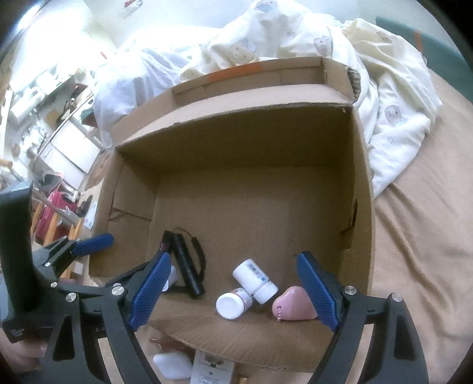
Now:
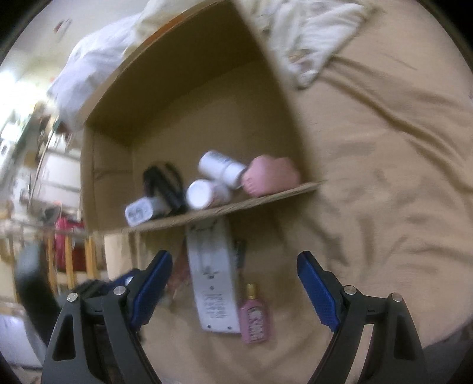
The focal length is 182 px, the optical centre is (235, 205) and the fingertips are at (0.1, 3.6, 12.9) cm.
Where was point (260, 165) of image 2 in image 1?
[293, 297]
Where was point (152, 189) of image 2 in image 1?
[170, 255]
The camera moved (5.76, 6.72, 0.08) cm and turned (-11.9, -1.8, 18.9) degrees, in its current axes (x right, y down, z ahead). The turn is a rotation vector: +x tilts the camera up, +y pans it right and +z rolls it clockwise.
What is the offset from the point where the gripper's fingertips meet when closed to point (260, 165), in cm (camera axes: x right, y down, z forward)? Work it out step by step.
Match in image 1: (293, 297)
Lens distortion: too large to triangulate
Estimated depth ≈ 16.0 cm
Right of the camera = (x − centre x) × depth / focal length = (260 − 235) × 16.0 / 182 = 2.2 cm
Down from the camera = (y − centre y) × depth / focal length = (165 − 205) × 16.0 / 182 = -3.5 cm
Offset = (right, down, depth) − fingertips = (2.2, -3.5, 16.0) − (0.1, 3.6, 12.9) = (2.1, -7.1, 3.1) cm
Is that point where the fingertips would close? no
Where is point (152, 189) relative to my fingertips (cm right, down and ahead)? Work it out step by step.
Match in image 1: (170, 255)
Lens distortion: too large to triangulate
Estimated depth ≈ 24.8 cm
Right of the camera ≈ -12.2 cm
Down from the camera ≈ -2.3 cm
Offset = (right, down, depth) − fingertips = (-12.2, -2.3, 24.8) − (0.1, 3.6, 12.9) = (-12.3, -5.9, 11.9) cm
Is that point where the fingertips would close? no
